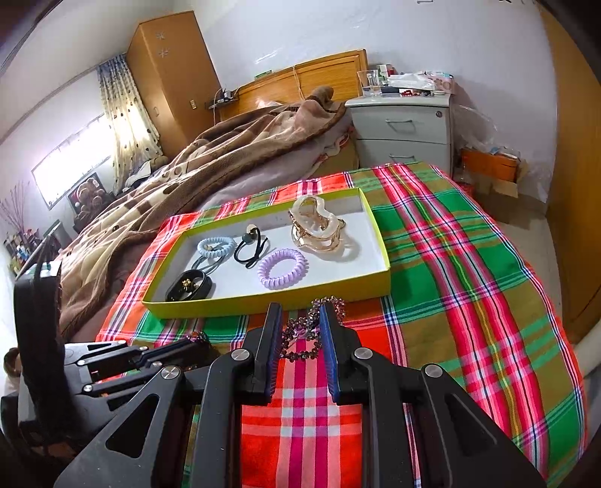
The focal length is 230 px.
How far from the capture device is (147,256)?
384 mm

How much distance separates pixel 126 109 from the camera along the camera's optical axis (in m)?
1.590

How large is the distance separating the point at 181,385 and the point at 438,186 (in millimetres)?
368

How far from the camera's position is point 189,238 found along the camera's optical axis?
13.52 inches

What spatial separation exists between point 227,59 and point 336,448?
234.0 centimetres

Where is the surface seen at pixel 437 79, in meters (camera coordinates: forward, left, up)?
(0.648, -0.600, 0.748)

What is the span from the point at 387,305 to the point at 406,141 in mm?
762

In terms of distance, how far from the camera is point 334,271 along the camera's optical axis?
0.752ft

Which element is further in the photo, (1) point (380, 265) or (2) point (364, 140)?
(2) point (364, 140)

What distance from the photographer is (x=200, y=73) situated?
1.501 metres

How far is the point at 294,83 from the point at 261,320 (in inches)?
59.07

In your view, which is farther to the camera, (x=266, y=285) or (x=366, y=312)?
(x=266, y=285)

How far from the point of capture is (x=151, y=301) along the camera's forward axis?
245mm

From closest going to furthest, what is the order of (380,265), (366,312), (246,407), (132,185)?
(246,407) → (366,312) → (380,265) → (132,185)

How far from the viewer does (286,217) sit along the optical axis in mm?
312

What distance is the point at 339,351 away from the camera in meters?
0.080

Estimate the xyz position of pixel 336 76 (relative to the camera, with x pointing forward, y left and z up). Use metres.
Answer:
(0.988, -0.209, 0.968)
